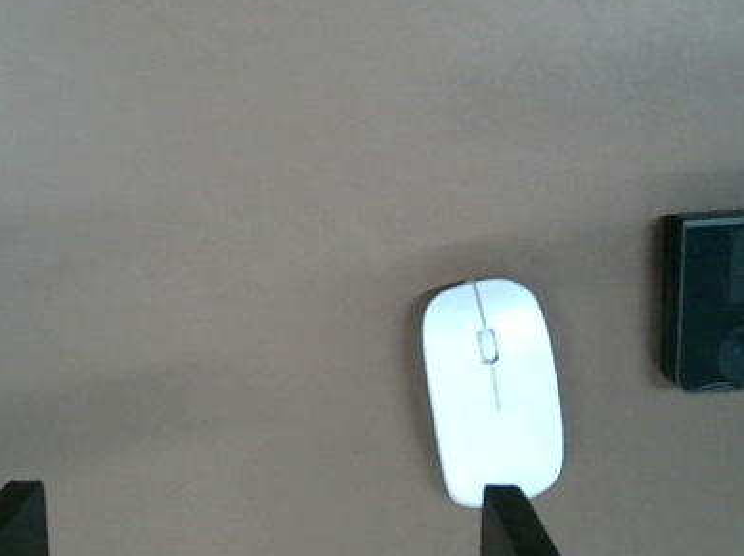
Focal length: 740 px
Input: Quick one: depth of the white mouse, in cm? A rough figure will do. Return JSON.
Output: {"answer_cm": 33}
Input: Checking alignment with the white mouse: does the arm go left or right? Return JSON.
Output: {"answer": "right"}
